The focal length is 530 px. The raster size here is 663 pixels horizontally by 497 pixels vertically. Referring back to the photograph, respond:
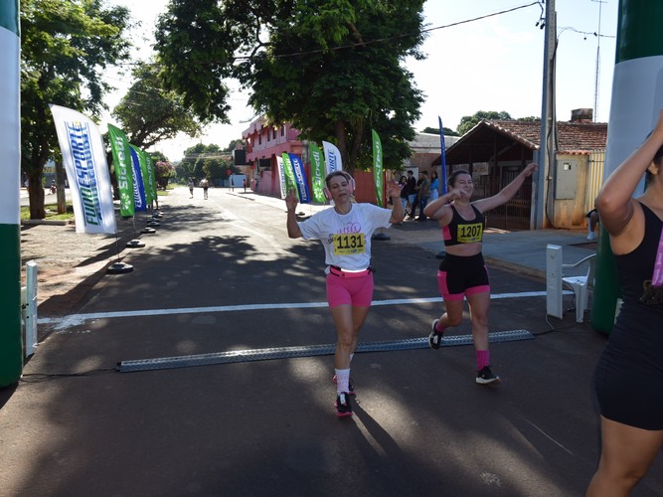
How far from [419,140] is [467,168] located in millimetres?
13842

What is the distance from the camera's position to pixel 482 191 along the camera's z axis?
2493 cm

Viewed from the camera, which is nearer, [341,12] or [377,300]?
[377,300]

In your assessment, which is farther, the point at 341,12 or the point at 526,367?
the point at 341,12

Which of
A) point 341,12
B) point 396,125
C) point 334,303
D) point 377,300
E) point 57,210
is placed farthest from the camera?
point 57,210

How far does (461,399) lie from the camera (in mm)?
4403

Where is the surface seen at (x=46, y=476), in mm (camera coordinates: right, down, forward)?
(-1734, 1386, 3239)

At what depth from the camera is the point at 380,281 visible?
9610mm

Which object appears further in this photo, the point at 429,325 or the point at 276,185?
the point at 276,185

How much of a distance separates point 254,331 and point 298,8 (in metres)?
14.4

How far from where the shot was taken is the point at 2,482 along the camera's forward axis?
3.17 m

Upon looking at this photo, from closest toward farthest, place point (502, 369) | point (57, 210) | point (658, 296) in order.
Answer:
point (658, 296), point (502, 369), point (57, 210)

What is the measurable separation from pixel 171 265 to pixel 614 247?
413 inches

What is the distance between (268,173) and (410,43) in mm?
35979

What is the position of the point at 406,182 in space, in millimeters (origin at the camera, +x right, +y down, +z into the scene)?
(3171, -2811, 22675)

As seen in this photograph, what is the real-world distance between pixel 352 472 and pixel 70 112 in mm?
7201

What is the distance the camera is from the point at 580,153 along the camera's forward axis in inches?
685

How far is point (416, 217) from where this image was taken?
77.7ft

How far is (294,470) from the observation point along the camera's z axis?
10.8 feet

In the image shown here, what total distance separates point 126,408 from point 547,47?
1628 centimetres

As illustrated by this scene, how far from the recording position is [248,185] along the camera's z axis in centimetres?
7855

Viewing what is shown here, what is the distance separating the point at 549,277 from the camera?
6975 millimetres

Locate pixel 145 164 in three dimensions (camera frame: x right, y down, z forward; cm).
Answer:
(-819, -370, 2349)
